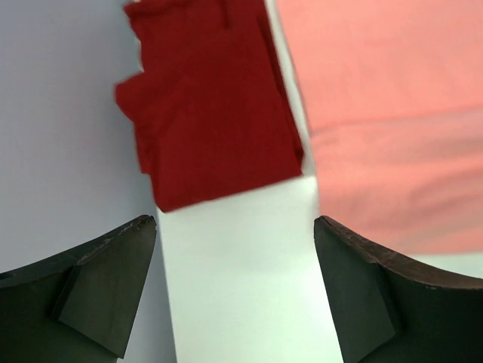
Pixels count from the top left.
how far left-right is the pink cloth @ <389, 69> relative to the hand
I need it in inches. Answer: right: 5.7 in
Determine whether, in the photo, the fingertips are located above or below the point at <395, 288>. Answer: above
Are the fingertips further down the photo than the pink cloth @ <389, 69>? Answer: yes
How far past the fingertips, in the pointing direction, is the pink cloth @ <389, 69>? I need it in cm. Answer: roughly 17.6 cm
